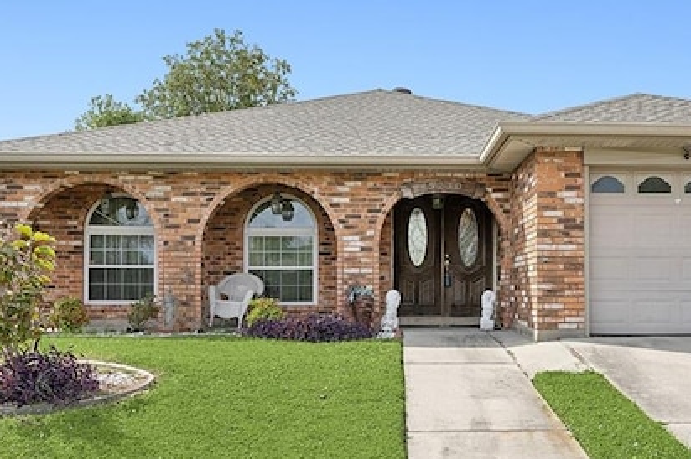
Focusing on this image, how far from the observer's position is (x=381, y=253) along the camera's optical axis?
11.0m

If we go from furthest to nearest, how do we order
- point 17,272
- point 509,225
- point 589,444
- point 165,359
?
point 509,225 → point 165,359 → point 17,272 → point 589,444

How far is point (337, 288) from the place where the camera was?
10395 millimetres

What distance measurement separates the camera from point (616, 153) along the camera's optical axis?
8.16m

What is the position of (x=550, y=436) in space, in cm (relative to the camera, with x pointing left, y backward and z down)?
(-153, -479, 154)

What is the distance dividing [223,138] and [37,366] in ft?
20.3

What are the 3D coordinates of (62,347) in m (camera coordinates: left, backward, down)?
(3.35, -8.32, 1.42)

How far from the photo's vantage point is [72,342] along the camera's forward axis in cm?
876

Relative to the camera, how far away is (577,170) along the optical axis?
26.7 ft

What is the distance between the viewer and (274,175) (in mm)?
10607

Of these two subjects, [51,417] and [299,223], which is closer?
[51,417]

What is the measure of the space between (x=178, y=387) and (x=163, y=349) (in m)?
2.08

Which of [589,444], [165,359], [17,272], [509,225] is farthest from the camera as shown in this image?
[509,225]

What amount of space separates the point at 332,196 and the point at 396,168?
1.09 m

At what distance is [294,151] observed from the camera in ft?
34.0

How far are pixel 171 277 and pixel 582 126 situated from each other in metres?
6.47

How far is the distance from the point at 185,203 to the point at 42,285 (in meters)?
4.71

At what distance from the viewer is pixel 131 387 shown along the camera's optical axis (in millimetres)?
6006

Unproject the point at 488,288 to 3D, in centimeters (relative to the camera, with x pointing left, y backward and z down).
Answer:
(-250, -1138, 103)

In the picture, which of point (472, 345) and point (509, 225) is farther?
point (509, 225)

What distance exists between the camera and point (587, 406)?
526 cm

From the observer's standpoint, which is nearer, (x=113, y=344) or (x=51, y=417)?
(x=51, y=417)

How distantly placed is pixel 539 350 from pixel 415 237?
4.63 metres
